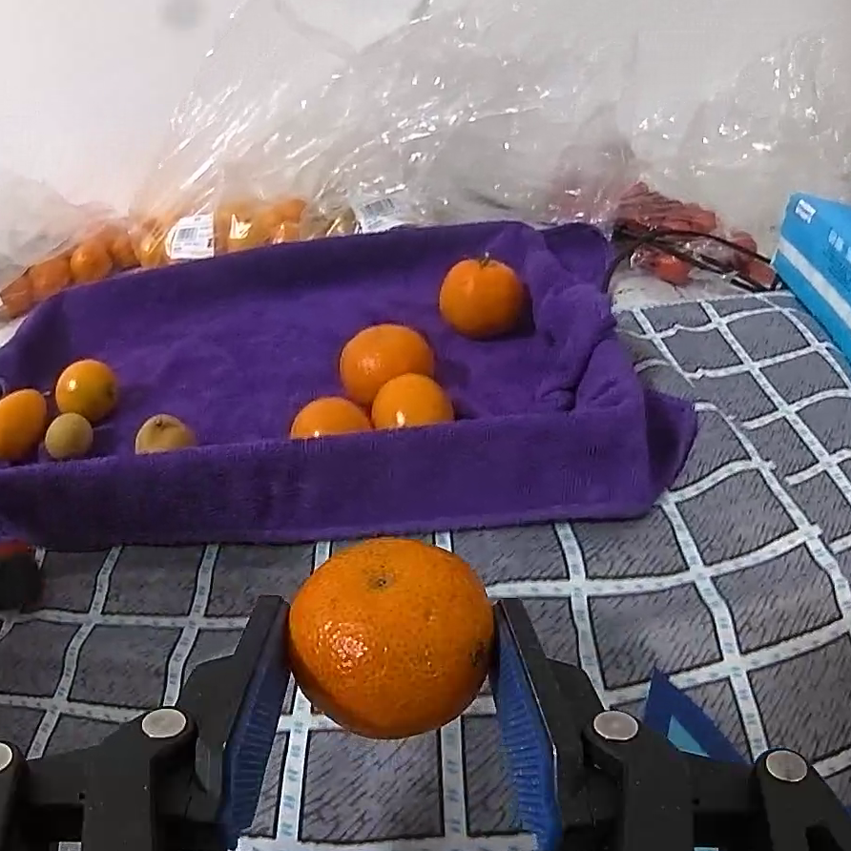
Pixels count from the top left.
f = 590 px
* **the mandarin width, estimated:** 3.9 cm
